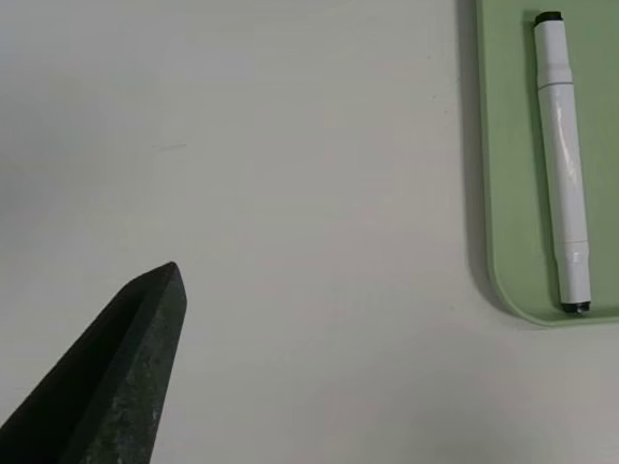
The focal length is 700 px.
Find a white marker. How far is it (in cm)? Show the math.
Position in the image: (548, 27)
Edge pixels: (547, 12), (578, 313)
Span in pixels = √((578 - 547)² + (313 - 12)²) = 303 px
True span ≈ 15.5 cm
Distance from the camera = focal length · true span / span in pixels = 700 · 15.5 / 303 = 35.8 cm
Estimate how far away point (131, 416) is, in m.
0.095
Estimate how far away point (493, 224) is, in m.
0.351
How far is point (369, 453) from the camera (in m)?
0.350
